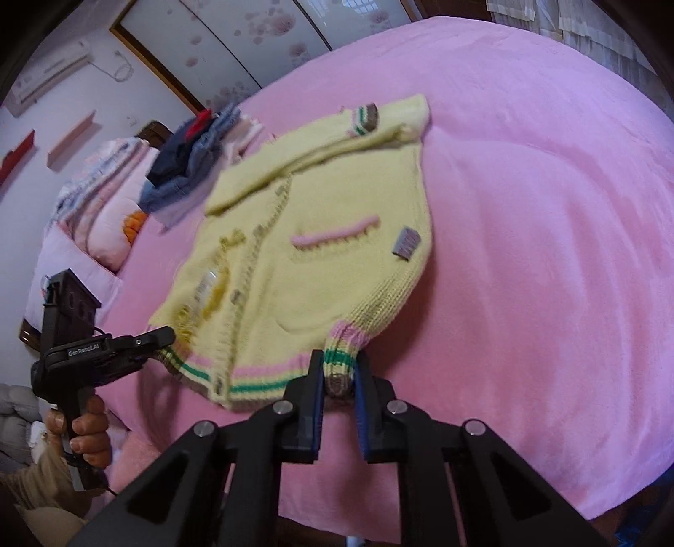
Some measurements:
closer to viewer the point at <322, 80> vs the pink fleece blanket @ <526, 210>:
The pink fleece blanket @ <526, 210>
viewer distance to the point at <386, 160>:
21 cm
extra depth of the point at <324, 227> over the striped hem @ <261, 378>:
3 cm
